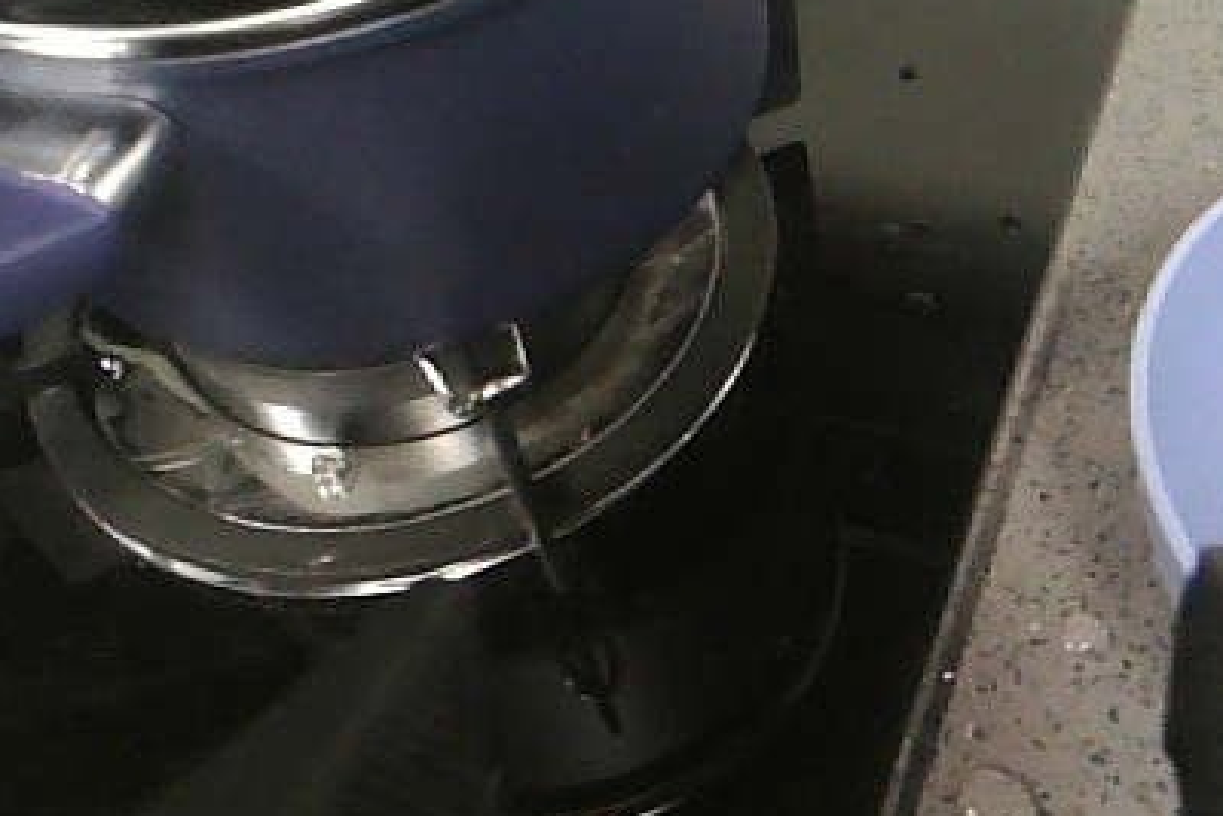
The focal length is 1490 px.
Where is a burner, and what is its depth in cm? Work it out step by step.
Pixel: (258, 478)
Edge pixels: (73, 495), (756, 327)
Apparent size = sqrt((756 - 73)^2 + (495 - 327)^2) = 703 px
True size ≈ 15.0 cm
Distance = focal length * true size / apparent size = 1490 * 15.0 / 703 = 31.8 cm
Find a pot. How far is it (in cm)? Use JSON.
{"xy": [218, 102], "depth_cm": 21.5}
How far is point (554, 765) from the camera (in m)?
0.285
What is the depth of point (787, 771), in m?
0.282
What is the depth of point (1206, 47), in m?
0.423
